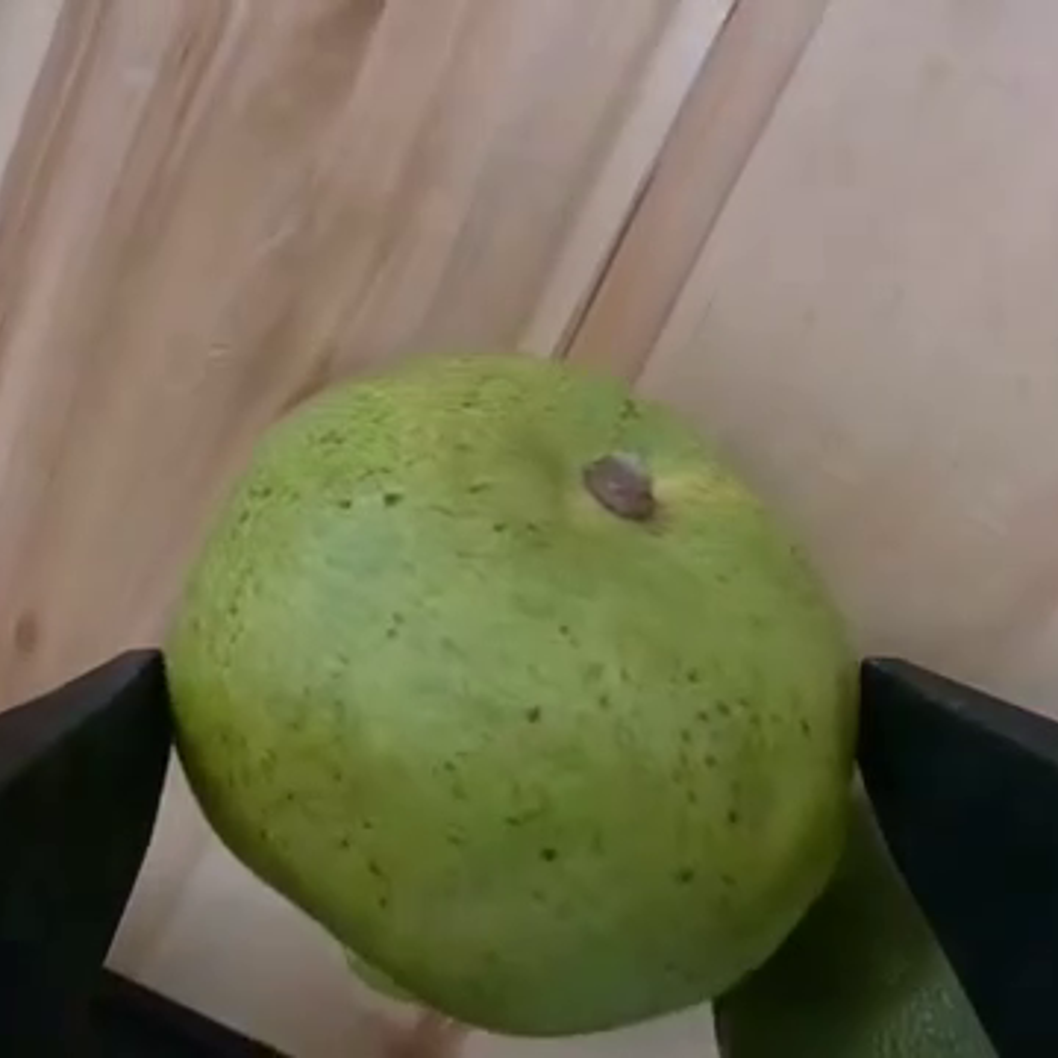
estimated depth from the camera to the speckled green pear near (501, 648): 8.0 cm.
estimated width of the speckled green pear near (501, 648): 6.9 cm.
